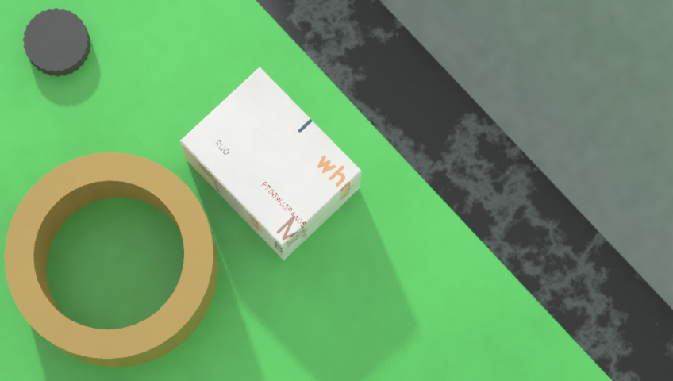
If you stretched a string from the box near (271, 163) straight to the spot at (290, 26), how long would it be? approx. 1.055 metres
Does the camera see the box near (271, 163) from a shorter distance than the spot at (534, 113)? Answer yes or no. yes
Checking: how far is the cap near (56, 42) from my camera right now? approx. 1.037 metres
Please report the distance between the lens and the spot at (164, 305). approx. 0.976 metres
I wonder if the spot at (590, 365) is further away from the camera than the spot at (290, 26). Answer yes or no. no
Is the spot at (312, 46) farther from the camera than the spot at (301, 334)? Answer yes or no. yes
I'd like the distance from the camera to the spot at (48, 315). approx. 0.975 metres
